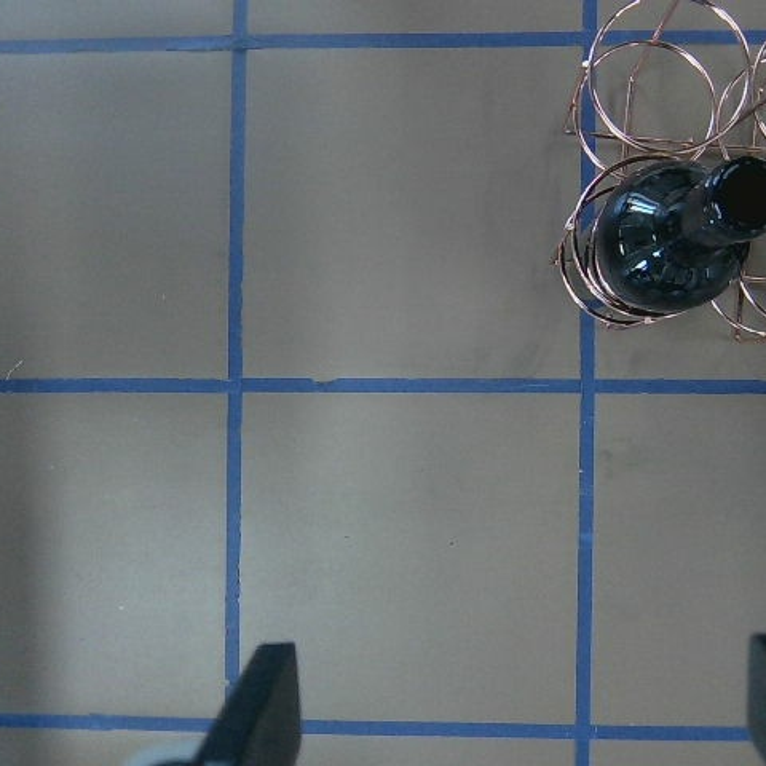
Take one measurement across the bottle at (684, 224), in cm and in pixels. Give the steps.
Actual size ≈ 6.6 cm
Edge pixels: (624, 181), (741, 264)
Size in the image = √((741 - 624)² + (264 - 181)²) = 143 px
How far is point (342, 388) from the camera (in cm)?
51.3
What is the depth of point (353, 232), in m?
0.51
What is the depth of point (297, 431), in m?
0.51
